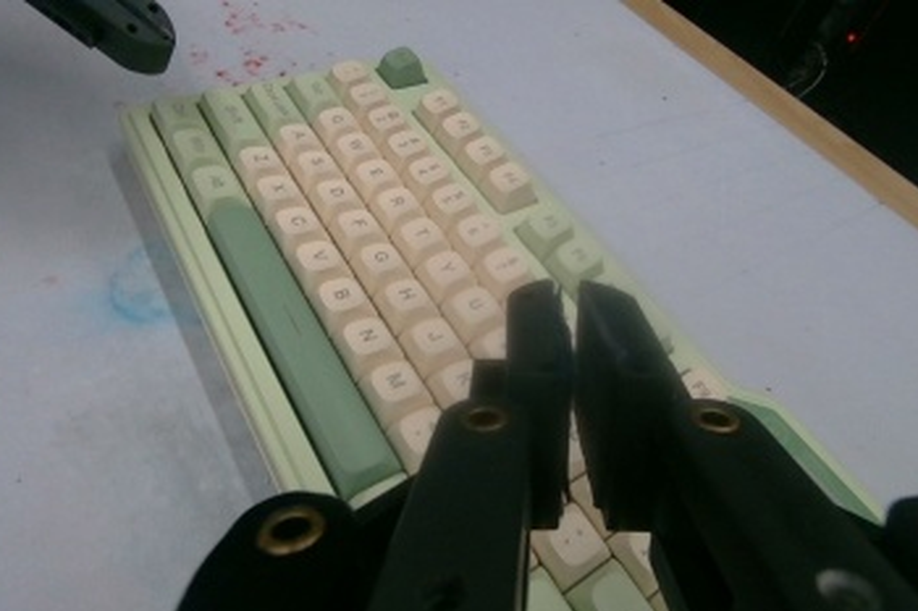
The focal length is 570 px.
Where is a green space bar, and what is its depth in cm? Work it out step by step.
Pixel: (339, 420)
Opposite edges: (274, 360), (324, 332)
Span in the image = √((324 - 274)² + (360 - 332)²) = 57 px
Physical span ≈ 1.7 cm
Distance from the camera = focal length × physical span / span in the image = 570 × 1.7 / 57 = 17.0 cm
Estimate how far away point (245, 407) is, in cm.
17.6
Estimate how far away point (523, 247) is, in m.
0.225
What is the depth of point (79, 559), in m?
0.152
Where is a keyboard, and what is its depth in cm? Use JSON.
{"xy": [358, 211], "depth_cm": 21.4}
